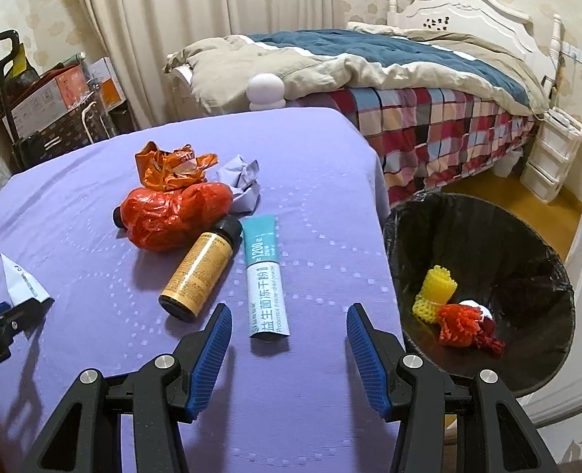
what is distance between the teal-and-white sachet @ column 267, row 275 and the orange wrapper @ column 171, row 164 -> 12.7 centimeters.
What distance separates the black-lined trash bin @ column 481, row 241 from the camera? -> 31.8 centimeters.
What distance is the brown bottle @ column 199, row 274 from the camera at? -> 14.1 centimeters.
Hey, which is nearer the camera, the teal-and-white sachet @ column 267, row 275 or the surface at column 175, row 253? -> The teal-and-white sachet @ column 267, row 275.
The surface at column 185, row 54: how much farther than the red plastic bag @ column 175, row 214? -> 74.5 centimeters.
